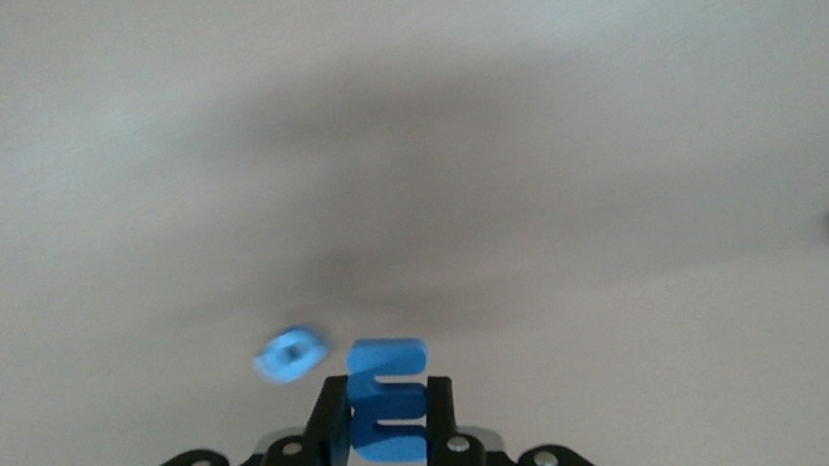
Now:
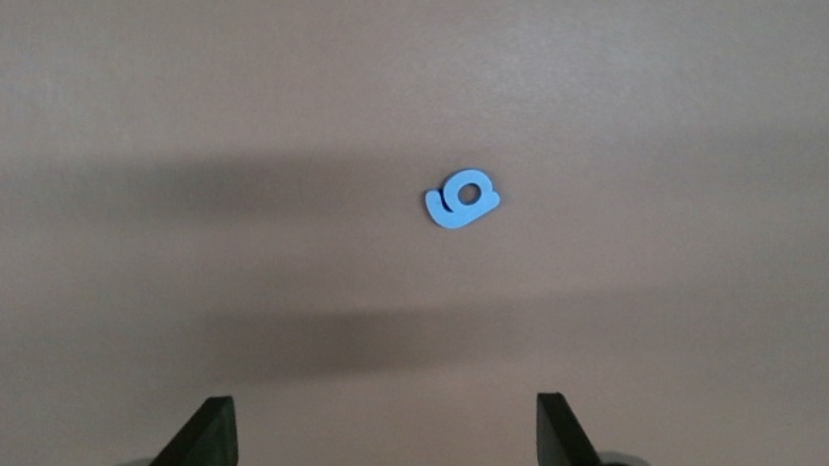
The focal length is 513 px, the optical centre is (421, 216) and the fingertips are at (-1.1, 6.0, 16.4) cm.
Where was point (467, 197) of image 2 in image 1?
[297, 352]
